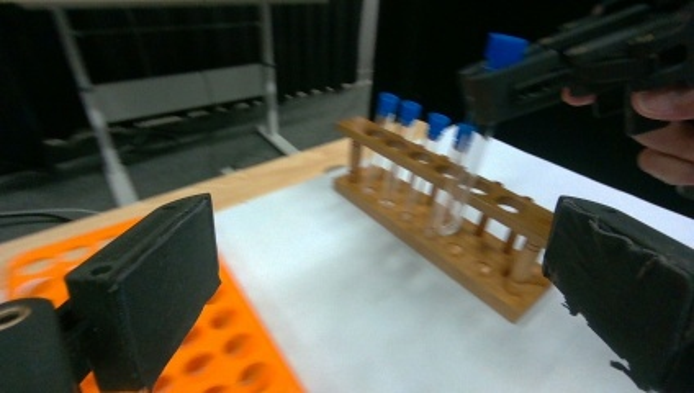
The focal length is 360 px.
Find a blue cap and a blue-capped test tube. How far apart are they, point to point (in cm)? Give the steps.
Blue cap: pixel (504, 53), depth ≈ 16.5 cm
Blue-capped test tube: pixel (383, 105), depth ≈ 33.9 cm
Offset across the image ≈ 4.4 cm
Depth offset = 33.9 − 16.5 = 17.4 cm
Distance = √(offset across the image² + depth offset²) = √(4.4² + 17.4²) = 17.9 cm
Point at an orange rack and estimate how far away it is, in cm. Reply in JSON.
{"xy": [228, 361], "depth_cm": 19.4}
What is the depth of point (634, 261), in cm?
6.6
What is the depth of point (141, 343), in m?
0.06
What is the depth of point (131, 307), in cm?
6.0
